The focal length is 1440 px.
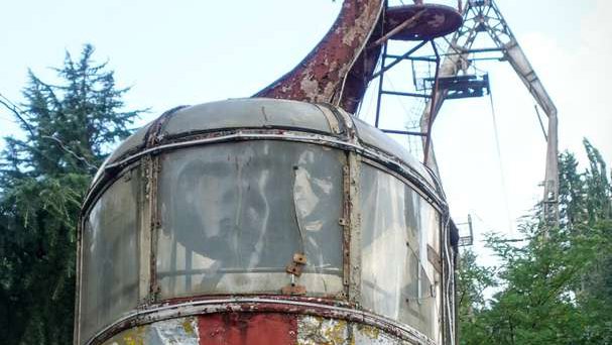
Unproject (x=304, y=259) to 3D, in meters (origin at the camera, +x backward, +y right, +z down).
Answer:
(-10.00, -0.01, 0.61)

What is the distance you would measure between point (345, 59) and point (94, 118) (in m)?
9.70

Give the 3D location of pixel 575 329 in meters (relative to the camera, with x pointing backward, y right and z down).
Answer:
(-25.09, 4.70, 2.74)

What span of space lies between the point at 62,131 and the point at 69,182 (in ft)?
5.42

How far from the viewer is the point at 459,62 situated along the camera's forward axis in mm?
46125

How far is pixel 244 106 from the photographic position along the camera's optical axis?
1073 cm

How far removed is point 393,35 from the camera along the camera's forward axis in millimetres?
15656

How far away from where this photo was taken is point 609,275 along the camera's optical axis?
3225cm

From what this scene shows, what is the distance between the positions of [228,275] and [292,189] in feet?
2.66

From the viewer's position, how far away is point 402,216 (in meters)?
10.8

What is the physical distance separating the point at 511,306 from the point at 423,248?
1493cm

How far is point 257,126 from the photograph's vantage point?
10.4 metres

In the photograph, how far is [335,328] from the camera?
32.1 ft

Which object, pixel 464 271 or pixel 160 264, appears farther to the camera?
pixel 464 271

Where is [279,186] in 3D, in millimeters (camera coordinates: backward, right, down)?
(-10188, -186, 97)

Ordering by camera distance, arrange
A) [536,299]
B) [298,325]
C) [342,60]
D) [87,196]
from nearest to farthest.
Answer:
[298,325] < [87,196] < [342,60] < [536,299]

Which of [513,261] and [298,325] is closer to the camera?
[298,325]

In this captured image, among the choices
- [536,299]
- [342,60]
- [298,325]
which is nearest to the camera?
[298,325]

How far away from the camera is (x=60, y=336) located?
66.9ft

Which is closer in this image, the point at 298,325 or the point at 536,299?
the point at 298,325

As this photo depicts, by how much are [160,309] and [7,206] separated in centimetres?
1126

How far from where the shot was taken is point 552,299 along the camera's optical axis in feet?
85.5

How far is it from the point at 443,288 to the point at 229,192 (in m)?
2.27
